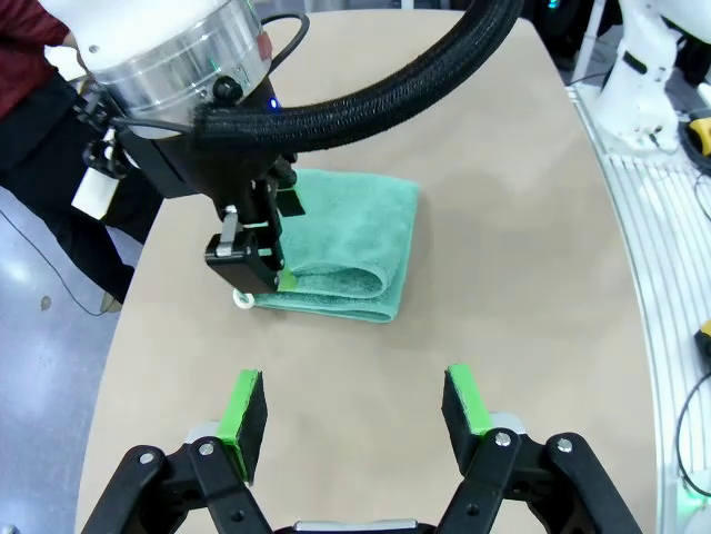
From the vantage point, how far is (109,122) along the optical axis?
170mm

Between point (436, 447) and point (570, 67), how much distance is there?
2.503m

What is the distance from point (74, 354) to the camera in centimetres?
138.9

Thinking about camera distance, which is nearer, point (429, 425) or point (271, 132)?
point (271, 132)

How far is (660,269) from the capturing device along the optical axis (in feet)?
1.762

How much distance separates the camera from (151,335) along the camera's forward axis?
0.410 meters

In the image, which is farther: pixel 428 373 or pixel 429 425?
pixel 428 373

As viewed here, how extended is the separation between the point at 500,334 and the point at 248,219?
26.7 cm

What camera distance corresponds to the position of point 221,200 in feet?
0.737

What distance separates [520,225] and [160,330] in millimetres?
425

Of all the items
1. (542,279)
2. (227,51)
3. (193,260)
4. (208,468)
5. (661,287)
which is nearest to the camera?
(208,468)

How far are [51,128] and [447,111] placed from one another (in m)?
0.804

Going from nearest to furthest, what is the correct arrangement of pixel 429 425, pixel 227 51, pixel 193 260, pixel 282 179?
pixel 227 51 < pixel 282 179 < pixel 429 425 < pixel 193 260

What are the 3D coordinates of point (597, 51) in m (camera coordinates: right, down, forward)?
(1.619, -1.482, 2.033)

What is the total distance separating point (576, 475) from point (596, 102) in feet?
2.928

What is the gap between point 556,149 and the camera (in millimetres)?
493

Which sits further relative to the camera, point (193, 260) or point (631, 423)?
point (193, 260)

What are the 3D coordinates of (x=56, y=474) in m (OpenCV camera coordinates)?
(-1.169, 0.782, 1.138)

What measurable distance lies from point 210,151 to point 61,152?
828 mm

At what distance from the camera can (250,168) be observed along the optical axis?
0.206m

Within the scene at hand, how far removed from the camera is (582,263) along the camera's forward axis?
40.6 centimetres

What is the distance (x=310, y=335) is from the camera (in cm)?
39.5

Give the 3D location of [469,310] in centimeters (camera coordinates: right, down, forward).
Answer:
(11.6, 3.5, 39.2)
